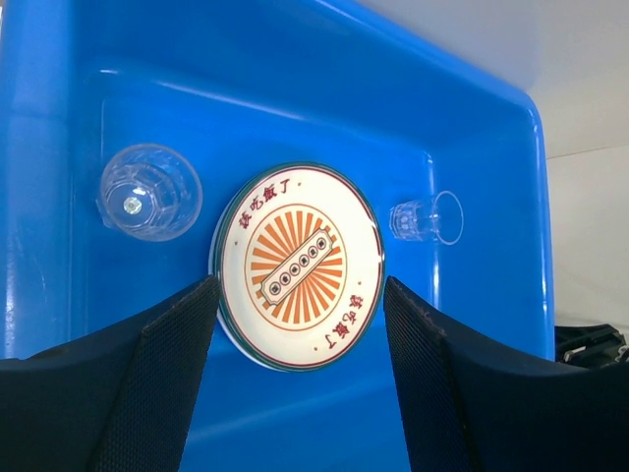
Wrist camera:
Does the TCP fall short of the blue plastic bin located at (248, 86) after 10 centimeters along its heading? Yes or no?
yes

Check whether the end effector's approach axis comes within 5 centimeters of the blue plastic bin. Yes or no?
no

